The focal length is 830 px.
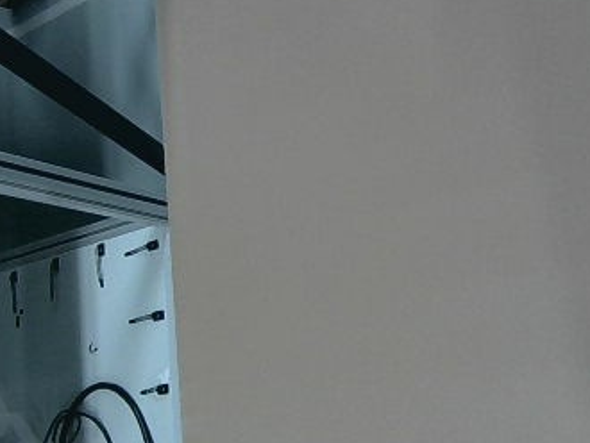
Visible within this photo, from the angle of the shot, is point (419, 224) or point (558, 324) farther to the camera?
point (419, 224)

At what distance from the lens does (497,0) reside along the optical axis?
477 millimetres

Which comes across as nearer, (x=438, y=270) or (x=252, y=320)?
(x=438, y=270)

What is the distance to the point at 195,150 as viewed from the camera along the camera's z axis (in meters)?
0.580

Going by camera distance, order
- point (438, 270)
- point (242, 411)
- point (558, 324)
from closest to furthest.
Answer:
point (558, 324), point (438, 270), point (242, 411)

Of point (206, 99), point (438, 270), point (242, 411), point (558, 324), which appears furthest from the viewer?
point (206, 99)

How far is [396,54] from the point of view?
50.7 centimetres

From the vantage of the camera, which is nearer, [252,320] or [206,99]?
[252,320]

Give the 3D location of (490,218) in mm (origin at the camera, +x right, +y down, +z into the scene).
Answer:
(107, -1, 453)

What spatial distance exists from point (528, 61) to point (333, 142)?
127mm

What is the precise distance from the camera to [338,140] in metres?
0.518

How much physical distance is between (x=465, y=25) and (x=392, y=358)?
198 millimetres

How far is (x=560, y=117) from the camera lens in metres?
0.444

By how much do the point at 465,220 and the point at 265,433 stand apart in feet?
0.577

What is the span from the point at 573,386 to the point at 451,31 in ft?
0.705

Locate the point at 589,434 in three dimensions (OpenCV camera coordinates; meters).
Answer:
(0.141, 0.103, 0.399)

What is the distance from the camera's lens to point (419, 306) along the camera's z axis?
46.6cm

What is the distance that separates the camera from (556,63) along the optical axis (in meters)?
0.451

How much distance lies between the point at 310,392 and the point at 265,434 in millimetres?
40

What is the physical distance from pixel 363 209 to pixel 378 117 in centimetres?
5.8

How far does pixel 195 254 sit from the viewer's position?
563 mm

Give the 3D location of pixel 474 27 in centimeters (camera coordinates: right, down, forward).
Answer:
(10.4, -11.3, 48.2)

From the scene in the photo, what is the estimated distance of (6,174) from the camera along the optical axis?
1.010 m
